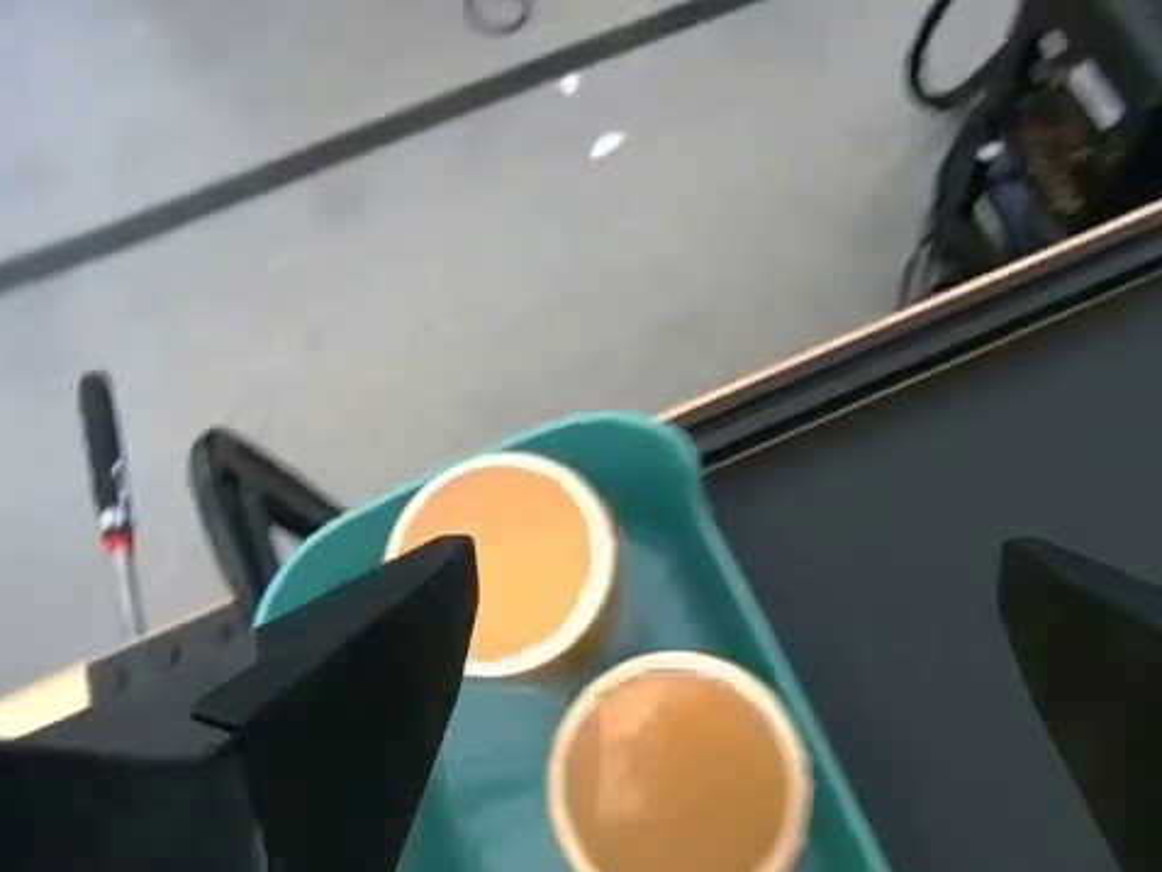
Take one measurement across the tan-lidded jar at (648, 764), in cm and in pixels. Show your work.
Actual size ≈ 6.1 cm
Opposite edges: (549, 764), (809, 764)
Size in pixels = 809 - 549 = 260 px
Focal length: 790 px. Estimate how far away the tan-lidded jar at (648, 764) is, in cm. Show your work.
Distance = focal length * actual size / size in pixels = 790 * 6.1 / 260 = 18.5 cm
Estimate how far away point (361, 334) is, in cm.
134.5
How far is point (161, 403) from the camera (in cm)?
133.2
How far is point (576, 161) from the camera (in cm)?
144.3
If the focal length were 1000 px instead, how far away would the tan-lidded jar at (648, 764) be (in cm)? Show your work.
Distance = focal length * actual size / size in pixels = 1000 * 6.1 / 260 = 23.5 cm
